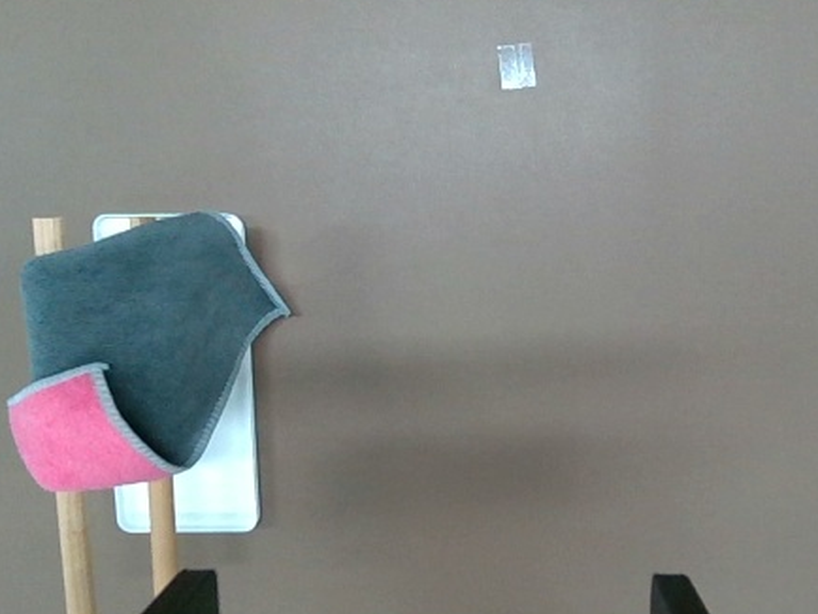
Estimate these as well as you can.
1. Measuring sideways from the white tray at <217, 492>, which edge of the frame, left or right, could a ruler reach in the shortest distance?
left
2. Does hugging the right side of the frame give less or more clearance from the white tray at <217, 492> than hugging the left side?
more
